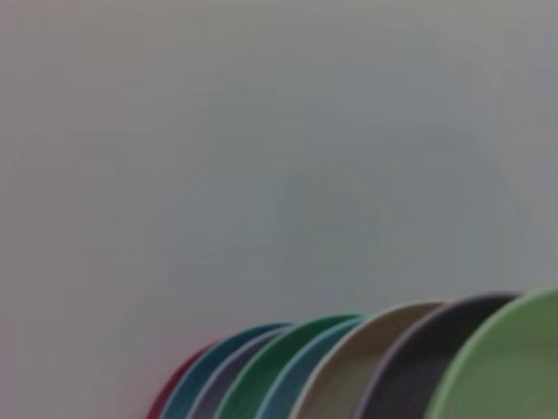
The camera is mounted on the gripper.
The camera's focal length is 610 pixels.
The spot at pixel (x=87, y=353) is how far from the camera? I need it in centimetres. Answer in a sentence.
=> The camera is separated from the spot at pixel (x=87, y=353) by 42.2 centimetres.
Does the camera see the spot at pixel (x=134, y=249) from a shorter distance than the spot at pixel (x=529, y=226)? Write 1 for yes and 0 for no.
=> 1
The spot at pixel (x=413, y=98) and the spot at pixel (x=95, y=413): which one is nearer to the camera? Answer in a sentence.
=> Between the spot at pixel (x=413, y=98) and the spot at pixel (x=95, y=413), the lens is nearest to the spot at pixel (x=95, y=413).
